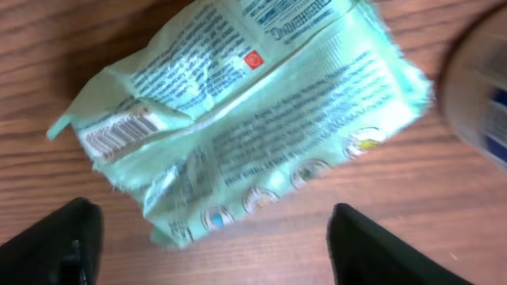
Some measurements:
- Give the fingertip-relative position of the mint-green packet @ (270, 84), gripper frame. In centimeters, please.
= right: 2.0, up: 3.0 and forward: 2.8
